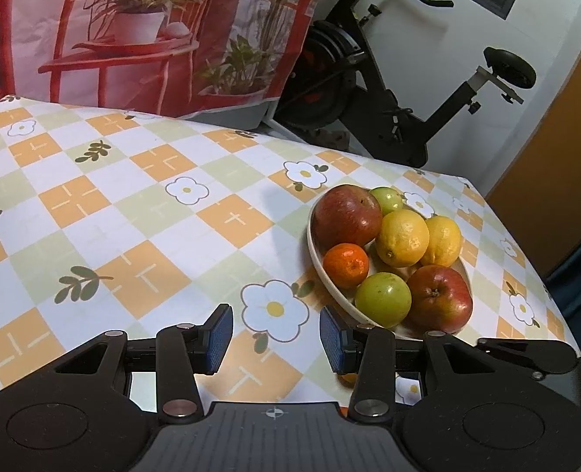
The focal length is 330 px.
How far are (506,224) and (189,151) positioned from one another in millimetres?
869

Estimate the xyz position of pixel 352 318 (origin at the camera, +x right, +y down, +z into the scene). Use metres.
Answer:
(0.054, 0.071, 0.274)

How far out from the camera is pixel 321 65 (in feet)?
3.930

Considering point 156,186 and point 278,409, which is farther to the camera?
point 156,186

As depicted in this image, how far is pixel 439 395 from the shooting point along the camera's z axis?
2.32 inches

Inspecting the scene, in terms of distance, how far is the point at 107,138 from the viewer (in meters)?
0.326

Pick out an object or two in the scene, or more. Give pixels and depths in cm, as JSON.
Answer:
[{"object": "printed backdrop", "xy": [151, 28], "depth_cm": 62.2}, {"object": "exercise bike", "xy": [373, 109], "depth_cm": 119.6}]

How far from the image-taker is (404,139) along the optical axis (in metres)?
1.167

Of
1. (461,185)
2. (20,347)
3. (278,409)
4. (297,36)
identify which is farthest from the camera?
(297,36)

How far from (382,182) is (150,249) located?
0.339 metres

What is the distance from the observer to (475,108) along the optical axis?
955 mm

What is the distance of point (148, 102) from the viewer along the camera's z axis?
785 millimetres

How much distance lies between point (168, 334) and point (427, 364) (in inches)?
3.20

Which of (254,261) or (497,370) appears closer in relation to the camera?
(497,370)

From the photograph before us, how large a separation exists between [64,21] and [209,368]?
28.59 inches

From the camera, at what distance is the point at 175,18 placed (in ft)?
2.138

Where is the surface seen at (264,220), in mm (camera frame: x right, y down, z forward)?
(-25, -15, 319)

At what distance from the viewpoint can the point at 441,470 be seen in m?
0.040
